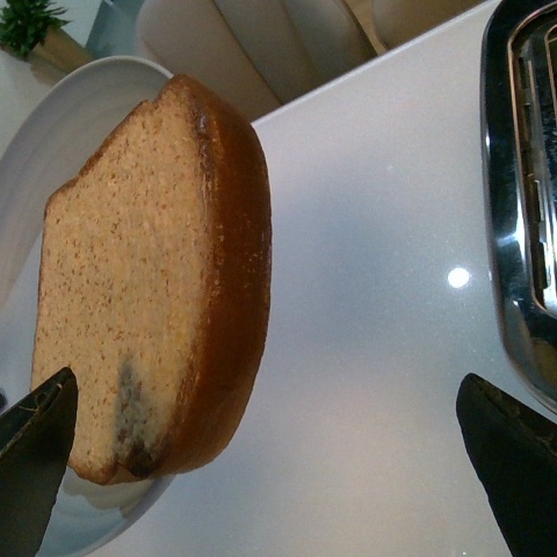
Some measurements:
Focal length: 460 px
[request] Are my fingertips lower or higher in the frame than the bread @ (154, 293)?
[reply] lower
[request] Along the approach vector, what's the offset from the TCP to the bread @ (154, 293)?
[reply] around 1.9 cm
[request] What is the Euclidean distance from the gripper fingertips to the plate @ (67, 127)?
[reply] around 18.2 cm
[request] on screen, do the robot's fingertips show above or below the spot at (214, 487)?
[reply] above
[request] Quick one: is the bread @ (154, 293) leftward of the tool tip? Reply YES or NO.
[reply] YES
